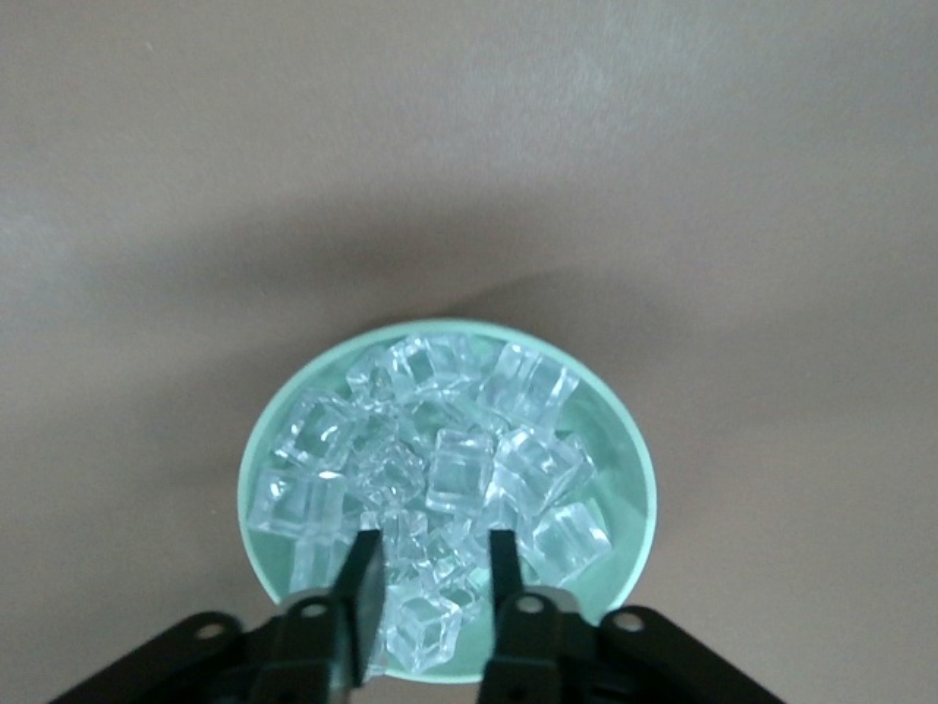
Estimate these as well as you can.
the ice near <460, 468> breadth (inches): 0.8
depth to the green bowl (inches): 7.3
